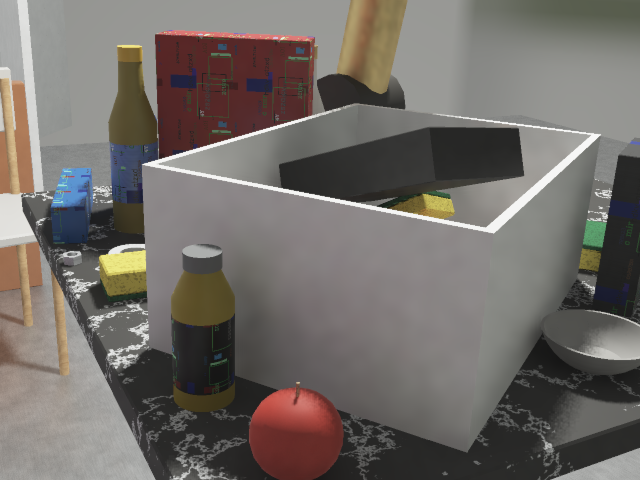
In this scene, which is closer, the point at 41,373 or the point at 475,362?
the point at 475,362

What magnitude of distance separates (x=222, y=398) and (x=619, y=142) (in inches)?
228.61

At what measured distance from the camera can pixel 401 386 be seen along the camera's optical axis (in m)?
0.567

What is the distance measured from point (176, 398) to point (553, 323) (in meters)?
0.356

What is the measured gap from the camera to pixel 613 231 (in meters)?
0.772

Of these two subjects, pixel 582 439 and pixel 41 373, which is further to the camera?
pixel 41 373

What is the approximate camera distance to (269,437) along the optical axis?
0.490 metres

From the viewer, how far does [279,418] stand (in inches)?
19.39

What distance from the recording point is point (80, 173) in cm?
105.7

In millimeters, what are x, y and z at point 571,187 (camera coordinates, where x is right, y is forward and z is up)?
(242, 729, 50)

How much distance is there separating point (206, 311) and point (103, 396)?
1722mm

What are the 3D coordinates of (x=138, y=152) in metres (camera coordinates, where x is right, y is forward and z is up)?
(-0.225, 0.940, 0.108)

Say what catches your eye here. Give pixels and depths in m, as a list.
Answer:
- nut (72, 258): 0.860 m
- box (408, 164): 0.646 m

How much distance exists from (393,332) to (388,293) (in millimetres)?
30

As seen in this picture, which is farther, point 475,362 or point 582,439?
point 582,439

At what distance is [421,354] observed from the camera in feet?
1.807

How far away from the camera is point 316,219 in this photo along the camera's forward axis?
56.2 cm

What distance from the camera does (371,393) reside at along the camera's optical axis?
0.582 metres
